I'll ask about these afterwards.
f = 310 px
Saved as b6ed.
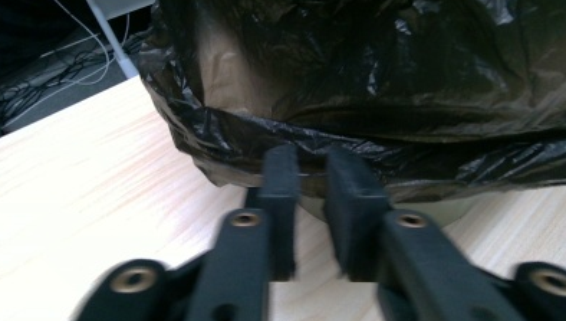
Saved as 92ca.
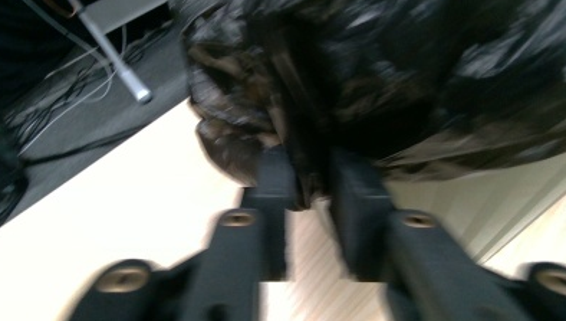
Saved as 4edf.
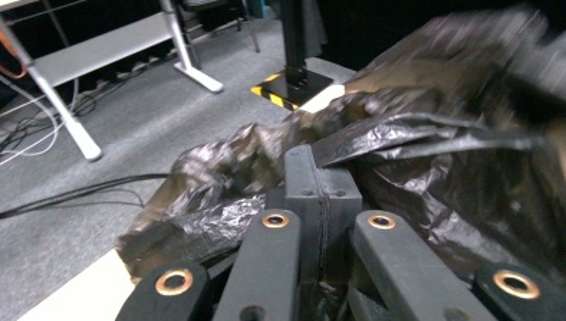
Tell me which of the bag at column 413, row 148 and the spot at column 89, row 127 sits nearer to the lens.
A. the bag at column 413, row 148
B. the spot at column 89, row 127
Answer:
A. the bag at column 413, row 148
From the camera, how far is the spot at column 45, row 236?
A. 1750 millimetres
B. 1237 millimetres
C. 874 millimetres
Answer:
B. 1237 millimetres
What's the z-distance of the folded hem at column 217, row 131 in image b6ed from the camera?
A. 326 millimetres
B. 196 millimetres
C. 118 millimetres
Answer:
C. 118 millimetres
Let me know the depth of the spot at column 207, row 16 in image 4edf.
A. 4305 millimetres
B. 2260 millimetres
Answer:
B. 2260 millimetres
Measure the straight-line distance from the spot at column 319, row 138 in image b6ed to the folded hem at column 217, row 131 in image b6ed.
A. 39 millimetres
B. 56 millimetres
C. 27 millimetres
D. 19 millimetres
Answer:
A. 39 millimetres
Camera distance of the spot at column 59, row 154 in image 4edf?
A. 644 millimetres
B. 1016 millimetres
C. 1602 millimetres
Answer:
C. 1602 millimetres
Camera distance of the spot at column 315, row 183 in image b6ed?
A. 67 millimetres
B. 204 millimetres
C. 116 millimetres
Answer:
C. 116 millimetres
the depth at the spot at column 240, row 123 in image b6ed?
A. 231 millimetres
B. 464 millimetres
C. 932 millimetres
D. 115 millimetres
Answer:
D. 115 millimetres
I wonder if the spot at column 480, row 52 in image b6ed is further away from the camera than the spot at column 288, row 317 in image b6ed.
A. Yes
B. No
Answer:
B. No
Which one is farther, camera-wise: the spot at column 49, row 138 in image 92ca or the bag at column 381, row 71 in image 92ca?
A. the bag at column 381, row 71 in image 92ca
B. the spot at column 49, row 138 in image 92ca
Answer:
B. the spot at column 49, row 138 in image 92ca
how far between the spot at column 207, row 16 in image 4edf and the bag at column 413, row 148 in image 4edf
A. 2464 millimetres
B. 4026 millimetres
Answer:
A. 2464 millimetres
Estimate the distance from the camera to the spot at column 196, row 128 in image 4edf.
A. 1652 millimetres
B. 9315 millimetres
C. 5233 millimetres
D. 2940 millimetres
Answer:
A. 1652 millimetres
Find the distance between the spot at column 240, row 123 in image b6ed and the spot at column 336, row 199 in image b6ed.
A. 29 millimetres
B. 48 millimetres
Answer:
B. 48 millimetres
